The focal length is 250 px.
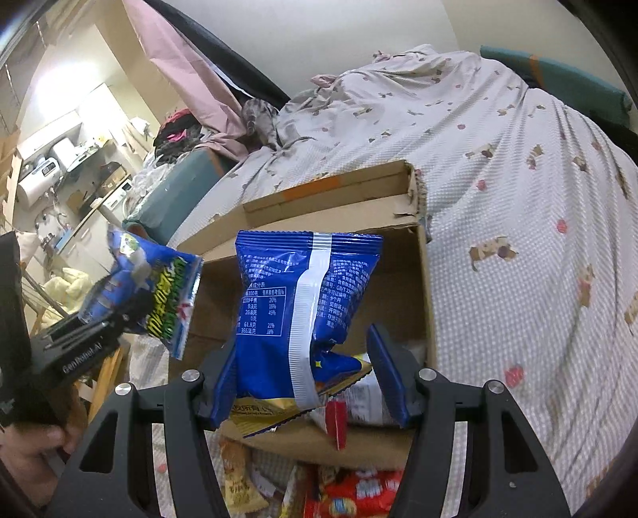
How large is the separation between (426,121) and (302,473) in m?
0.759

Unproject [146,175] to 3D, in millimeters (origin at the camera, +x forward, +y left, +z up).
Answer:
(769, 642, 357)

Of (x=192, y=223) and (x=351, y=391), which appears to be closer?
(x=351, y=391)

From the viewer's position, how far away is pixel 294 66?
110.1 centimetres

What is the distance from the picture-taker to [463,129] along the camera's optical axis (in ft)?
1.390

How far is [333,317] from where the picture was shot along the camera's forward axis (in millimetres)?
93

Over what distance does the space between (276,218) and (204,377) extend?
35.4 centimetres

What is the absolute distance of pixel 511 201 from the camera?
0.884 feet

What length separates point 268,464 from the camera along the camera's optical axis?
8.33 inches

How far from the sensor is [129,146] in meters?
2.090

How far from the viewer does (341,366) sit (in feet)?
0.318

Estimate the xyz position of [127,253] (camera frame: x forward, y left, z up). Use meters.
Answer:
(0.164, 0.151, 0.010)

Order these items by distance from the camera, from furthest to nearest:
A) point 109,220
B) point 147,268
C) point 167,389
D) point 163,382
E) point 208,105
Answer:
point 109,220, point 208,105, point 163,382, point 147,268, point 167,389

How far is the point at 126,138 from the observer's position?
2019 mm

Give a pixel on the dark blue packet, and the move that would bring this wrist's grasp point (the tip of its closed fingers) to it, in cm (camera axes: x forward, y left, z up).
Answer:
[302,303], offset (-3.6, 0.4, 2.2)

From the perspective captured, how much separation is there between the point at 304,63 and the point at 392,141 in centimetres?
106.9

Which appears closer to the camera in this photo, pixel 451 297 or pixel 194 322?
pixel 451 297

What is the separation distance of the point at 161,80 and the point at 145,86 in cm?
16.6
